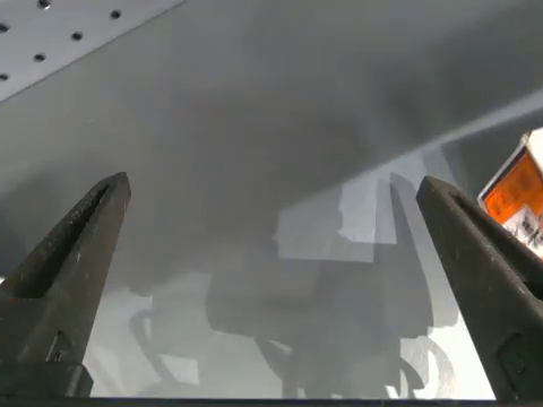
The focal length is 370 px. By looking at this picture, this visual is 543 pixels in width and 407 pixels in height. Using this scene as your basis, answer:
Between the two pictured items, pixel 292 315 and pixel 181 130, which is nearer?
pixel 292 315

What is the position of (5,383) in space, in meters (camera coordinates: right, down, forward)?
(-0.045, 0.030, 0.058)

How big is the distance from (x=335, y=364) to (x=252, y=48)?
15.3 centimetres

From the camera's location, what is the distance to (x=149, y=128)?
0.617 feet

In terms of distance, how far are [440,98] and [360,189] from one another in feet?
0.173

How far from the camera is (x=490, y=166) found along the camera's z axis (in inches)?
6.03

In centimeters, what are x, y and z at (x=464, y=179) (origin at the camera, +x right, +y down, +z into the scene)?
(7.7, -1.0, 15.4)

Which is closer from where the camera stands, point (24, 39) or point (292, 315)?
point (292, 315)

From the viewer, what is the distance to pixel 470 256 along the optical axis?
10.2cm

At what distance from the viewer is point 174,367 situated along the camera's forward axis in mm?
153

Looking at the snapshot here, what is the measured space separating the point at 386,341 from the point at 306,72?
0.407 ft

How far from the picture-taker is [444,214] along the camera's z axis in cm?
11.6

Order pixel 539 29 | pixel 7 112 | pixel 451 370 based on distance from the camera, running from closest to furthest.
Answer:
pixel 451 370, pixel 539 29, pixel 7 112

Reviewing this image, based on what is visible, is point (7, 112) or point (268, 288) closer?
point (268, 288)

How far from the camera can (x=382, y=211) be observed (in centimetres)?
15.6

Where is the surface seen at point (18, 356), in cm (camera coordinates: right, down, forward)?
(-4.6, 2.8, 6.3)

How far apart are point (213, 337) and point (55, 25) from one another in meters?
0.182

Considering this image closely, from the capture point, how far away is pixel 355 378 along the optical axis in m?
0.140

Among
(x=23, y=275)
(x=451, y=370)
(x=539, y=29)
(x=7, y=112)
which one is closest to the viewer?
(x=23, y=275)

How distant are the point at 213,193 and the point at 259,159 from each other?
2.7cm

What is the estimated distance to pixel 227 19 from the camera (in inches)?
7.75

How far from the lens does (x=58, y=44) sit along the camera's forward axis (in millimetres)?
201
